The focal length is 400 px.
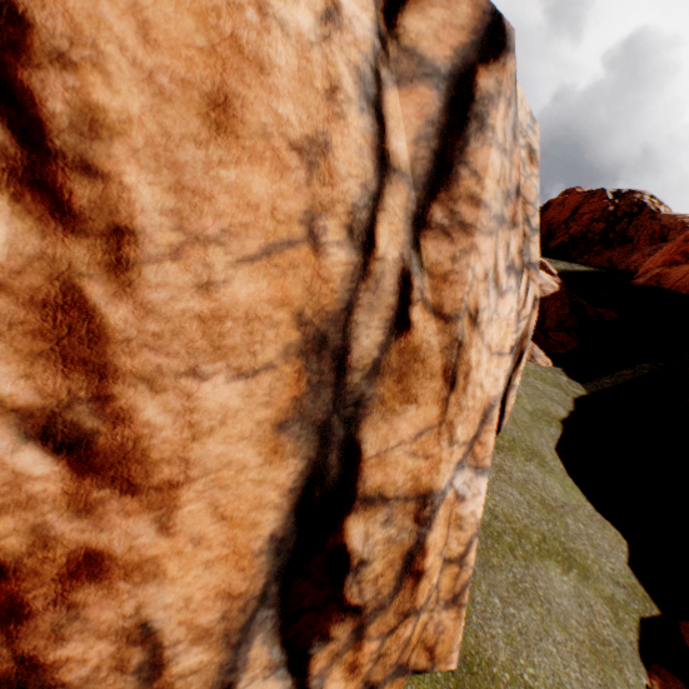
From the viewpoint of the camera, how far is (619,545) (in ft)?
31.5

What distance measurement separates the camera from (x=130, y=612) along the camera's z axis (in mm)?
2926

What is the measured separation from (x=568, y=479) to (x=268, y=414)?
10.8 meters

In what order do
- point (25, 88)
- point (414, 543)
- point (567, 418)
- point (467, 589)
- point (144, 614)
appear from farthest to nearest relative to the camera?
point (567, 418), point (467, 589), point (414, 543), point (144, 614), point (25, 88)

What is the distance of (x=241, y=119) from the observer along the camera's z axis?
8.53ft

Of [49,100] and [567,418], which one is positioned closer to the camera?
[49,100]

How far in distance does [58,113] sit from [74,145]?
6.5 inches

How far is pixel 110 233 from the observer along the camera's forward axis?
2341 mm

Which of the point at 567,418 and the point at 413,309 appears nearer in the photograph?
the point at 413,309

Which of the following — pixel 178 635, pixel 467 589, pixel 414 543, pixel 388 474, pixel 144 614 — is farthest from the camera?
pixel 467 589

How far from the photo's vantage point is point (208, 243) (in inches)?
104

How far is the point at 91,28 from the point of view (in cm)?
209

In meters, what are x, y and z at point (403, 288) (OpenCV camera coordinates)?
(0.55, -0.53, 3.73)

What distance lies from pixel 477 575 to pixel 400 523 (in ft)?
11.6

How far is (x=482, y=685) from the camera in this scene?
5.43 m

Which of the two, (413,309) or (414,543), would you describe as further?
(414,543)

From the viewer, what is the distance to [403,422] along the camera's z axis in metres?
4.05

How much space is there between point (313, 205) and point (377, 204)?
69 centimetres

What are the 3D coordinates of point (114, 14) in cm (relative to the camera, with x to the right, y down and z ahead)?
(-126, -181, 212)

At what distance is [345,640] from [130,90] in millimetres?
5131

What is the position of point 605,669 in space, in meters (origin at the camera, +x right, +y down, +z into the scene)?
(4.22, 5.25, 6.67)

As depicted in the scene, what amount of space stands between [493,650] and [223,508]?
5.17 metres

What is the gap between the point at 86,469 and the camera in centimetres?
256
